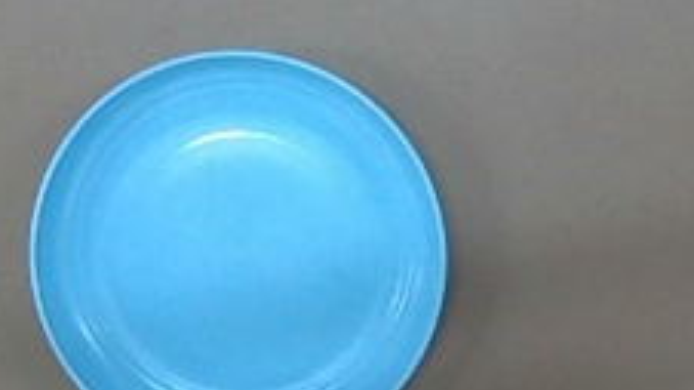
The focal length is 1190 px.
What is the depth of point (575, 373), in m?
0.584
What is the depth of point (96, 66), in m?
0.581
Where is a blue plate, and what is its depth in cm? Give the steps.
Position in the image: (241, 244)
Opposite edges: (32, 257), (443, 257)
Apparent span = 443 - 32 = 411 px
Physical span ~ 19.6 cm
Depth = focal length * physical span / apparent span = 1190 * 19.6 / 411 = 56.7 cm
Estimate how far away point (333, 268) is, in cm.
57.7
